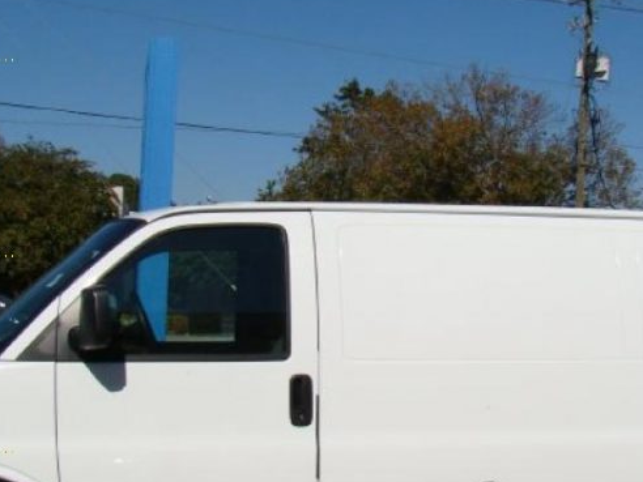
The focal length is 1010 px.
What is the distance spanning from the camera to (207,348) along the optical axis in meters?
4.70

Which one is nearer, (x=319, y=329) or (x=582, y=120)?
(x=319, y=329)

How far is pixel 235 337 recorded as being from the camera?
4.75 m

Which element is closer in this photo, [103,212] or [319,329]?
[319,329]

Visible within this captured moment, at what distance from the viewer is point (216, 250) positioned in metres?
4.90

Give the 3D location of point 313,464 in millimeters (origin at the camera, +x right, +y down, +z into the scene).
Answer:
(-38, 1013, 4574)

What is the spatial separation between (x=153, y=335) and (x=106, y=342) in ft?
1.17

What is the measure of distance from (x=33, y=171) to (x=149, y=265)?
107ft

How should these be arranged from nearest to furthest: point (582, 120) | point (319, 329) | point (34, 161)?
point (319, 329) < point (582, 120) < point (34, 161)

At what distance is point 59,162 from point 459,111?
14.4m

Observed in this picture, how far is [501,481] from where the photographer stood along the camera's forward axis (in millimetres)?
4702

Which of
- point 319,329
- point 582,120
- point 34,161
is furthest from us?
point 34,161

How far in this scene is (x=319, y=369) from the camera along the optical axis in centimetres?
463

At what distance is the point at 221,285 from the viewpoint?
16.0ft

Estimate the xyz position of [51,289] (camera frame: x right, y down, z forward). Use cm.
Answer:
(-126, 23, 478)

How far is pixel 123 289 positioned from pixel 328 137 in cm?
2974

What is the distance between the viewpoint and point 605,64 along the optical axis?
30.9 metres

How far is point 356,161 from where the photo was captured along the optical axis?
33.7m

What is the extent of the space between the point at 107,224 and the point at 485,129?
2938 centimetres

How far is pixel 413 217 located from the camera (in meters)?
4.91

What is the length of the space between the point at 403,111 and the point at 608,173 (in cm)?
798

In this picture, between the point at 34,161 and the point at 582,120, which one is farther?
the point at 34,161

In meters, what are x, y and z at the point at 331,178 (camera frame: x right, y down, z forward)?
(0.34, -2.11, 34.27)
